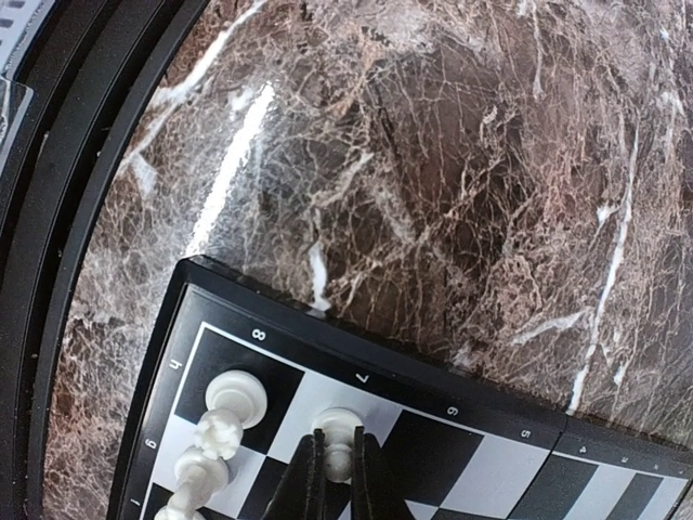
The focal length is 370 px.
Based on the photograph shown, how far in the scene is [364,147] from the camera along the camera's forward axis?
0.379 feet

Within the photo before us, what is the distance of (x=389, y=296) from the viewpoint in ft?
0.388

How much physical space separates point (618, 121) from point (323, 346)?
15.0 centimetres

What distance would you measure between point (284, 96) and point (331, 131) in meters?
0.020

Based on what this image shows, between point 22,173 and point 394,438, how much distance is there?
0.557ft

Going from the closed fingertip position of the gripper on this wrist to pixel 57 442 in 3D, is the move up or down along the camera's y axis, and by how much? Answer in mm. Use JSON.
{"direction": "down", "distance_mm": 27}

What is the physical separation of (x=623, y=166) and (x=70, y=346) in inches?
9.18

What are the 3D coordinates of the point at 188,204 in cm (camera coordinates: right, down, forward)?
(-4.8, -1.9, 11.4)

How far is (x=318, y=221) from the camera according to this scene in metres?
0.116

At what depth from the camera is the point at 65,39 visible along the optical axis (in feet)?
0.349

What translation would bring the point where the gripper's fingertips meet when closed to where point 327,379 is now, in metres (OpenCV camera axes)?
(-0.003, -0.018, 0.009)

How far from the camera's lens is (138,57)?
0.110 metres

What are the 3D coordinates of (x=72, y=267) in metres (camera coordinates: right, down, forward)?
(-0.098, 0.002, 0.113)

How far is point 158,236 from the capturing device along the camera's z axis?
0.114 m

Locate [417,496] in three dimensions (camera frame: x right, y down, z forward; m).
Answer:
(0.027, 0.079, 0.106)

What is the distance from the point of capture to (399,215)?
0.117 meters

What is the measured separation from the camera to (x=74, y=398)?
0.380 ft

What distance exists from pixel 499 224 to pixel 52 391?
185 millimetres

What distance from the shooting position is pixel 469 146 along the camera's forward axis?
0.383 feet

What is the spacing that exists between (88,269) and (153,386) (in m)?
0.050

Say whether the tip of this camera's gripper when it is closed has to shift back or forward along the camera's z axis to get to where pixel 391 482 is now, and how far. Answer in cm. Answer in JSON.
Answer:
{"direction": "back", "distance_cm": 2.5}

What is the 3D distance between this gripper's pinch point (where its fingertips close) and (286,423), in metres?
0.018
